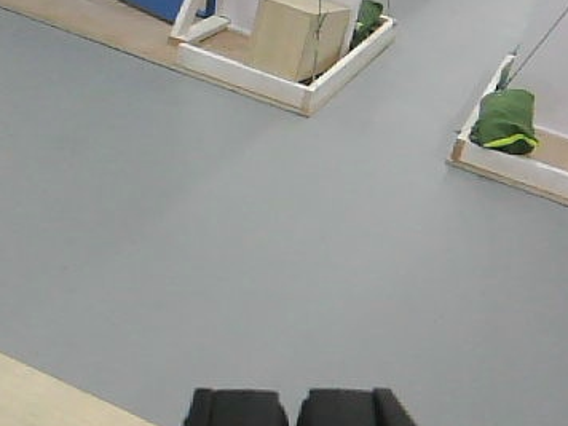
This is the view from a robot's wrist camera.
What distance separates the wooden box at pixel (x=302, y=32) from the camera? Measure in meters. I'd estimate 2.646 m.
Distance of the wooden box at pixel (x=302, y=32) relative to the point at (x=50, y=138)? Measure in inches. Straight line: 36.0 in.
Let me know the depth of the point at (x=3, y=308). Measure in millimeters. Maybe 1597 mm.
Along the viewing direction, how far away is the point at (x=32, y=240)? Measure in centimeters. 181.2 cm from the camera.
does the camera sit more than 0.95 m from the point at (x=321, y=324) Yes.
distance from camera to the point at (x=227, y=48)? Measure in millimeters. 3024 mm.
